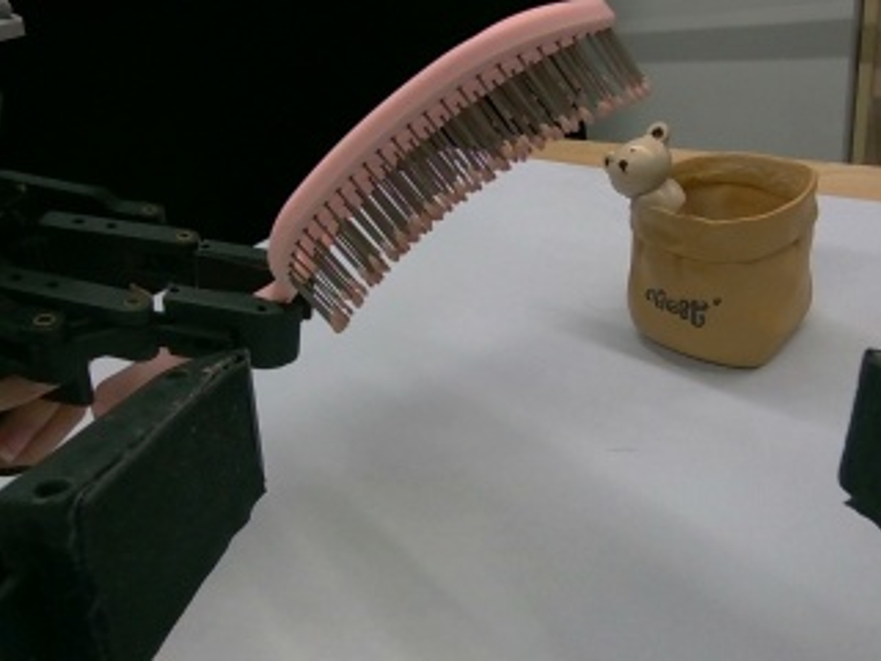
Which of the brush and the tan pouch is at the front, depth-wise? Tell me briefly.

Looks like the brush.

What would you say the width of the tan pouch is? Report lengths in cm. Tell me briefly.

Roughly 7.4 centimetres.

